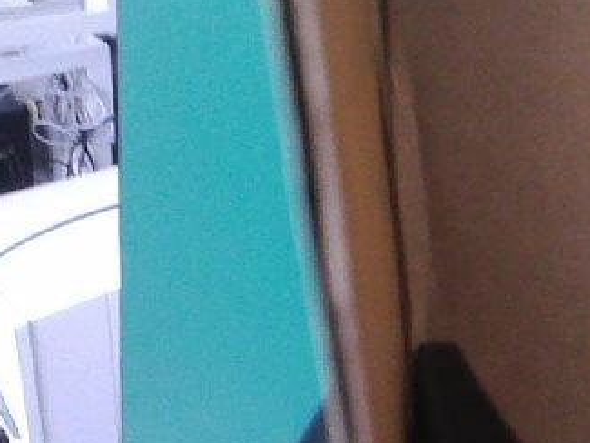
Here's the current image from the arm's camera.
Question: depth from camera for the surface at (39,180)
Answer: In this image, the depth of the surface at (39,180) is roughly 212.3 centimeters.

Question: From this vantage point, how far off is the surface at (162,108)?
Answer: Looking through the camera, the surface at (162,108) is about 47.9 centimeters away.

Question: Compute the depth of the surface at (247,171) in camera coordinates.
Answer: The camera sees the surface at (247,171) at a depth of 43.5 centimeters.

